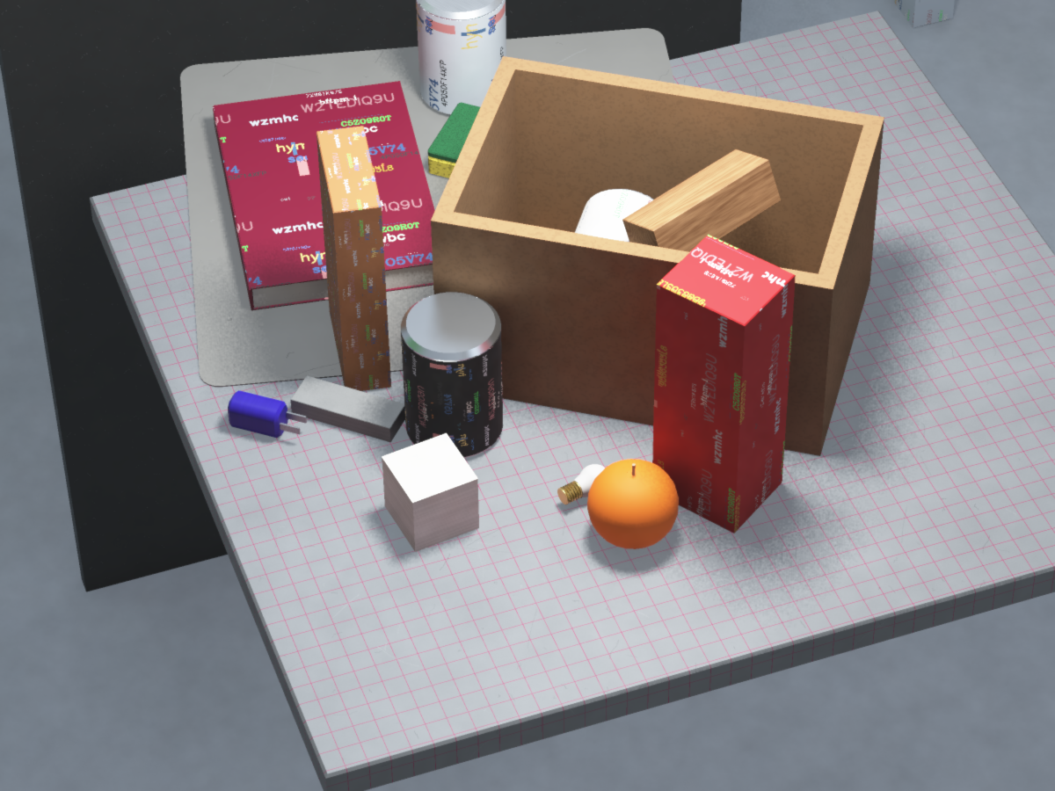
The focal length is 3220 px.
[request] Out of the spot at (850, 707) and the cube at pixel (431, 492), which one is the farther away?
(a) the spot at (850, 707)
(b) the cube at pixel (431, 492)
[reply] a
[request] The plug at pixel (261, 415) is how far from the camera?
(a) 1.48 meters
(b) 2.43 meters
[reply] b
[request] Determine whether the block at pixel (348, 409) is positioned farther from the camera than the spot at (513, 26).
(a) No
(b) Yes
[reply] a
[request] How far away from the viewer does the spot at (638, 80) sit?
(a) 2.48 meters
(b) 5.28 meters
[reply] a
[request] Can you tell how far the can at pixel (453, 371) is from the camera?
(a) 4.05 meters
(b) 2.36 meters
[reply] b
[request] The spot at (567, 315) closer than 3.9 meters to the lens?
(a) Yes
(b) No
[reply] a
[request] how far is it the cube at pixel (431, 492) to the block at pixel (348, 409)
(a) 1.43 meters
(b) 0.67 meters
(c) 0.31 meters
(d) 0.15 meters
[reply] d
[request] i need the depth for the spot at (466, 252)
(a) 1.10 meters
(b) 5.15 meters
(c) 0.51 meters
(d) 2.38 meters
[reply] d
